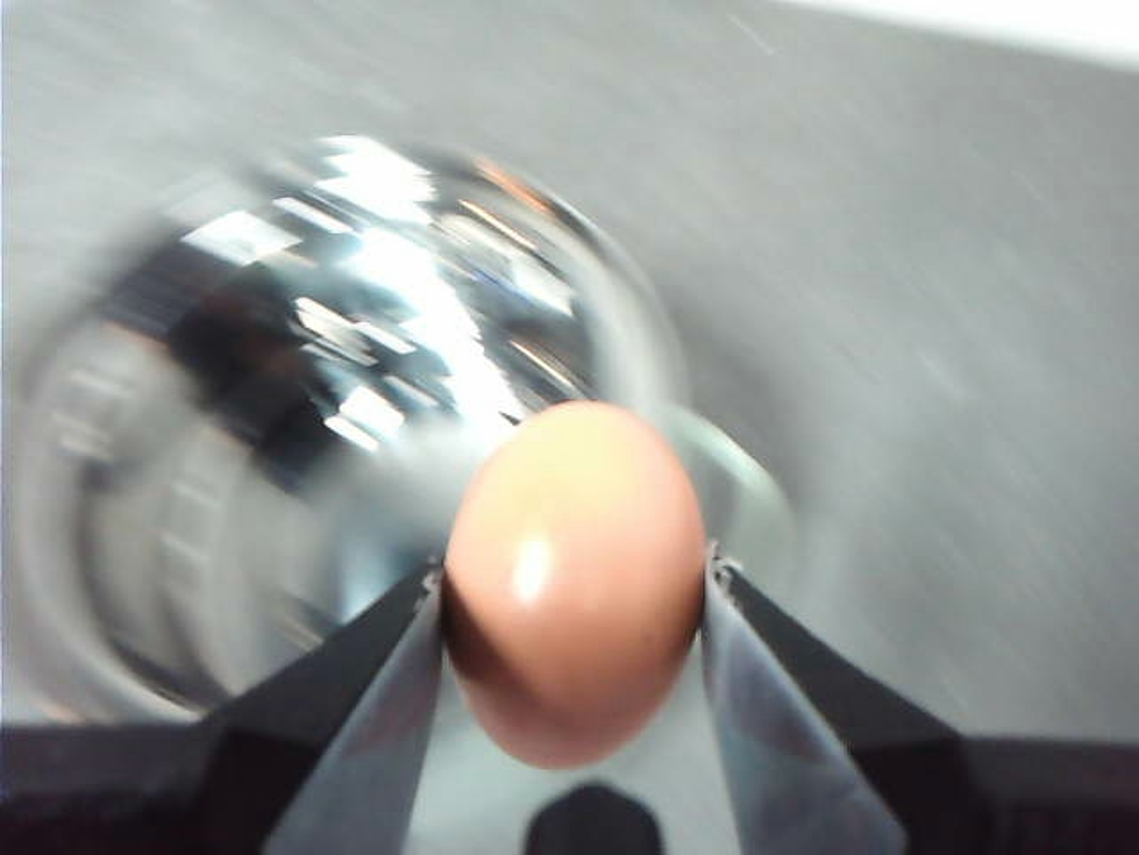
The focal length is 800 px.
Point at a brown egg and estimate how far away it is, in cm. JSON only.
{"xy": [575, 553], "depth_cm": 10.9}
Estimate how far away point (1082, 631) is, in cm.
32.6
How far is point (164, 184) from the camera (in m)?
0.539
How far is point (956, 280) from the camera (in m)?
0.420
